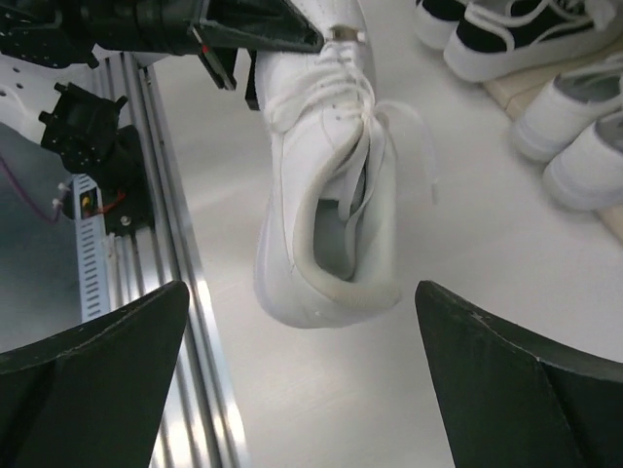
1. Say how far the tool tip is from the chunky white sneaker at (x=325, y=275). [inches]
Looks like 1.6 inches.
